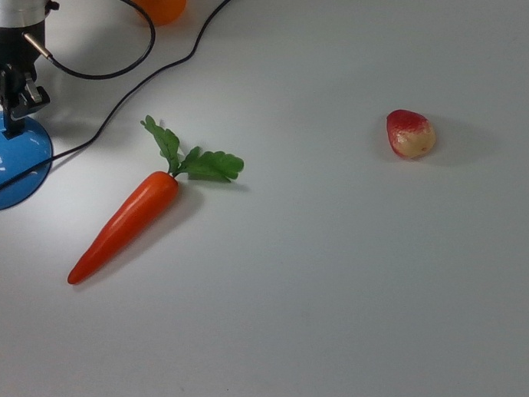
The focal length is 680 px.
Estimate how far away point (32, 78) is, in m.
0.800
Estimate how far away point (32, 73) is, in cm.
79.7
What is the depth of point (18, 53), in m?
0.765
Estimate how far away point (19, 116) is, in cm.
82.5
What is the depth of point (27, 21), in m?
0.738
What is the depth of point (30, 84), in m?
0.797
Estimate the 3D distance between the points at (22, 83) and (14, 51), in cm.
4.4
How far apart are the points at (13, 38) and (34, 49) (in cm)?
3.1
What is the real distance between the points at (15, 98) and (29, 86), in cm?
4.7
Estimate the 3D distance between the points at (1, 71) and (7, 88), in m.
0.022
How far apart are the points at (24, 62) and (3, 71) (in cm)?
4.0
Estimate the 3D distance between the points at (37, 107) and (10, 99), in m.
0.048
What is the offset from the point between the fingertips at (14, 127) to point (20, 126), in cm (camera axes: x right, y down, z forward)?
1.2, -0.2, -1.1
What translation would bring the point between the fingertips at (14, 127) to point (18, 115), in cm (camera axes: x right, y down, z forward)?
2.9, -1.3, -5.4
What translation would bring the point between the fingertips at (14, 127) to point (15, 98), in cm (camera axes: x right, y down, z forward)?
2.5, -3.3, -5.1
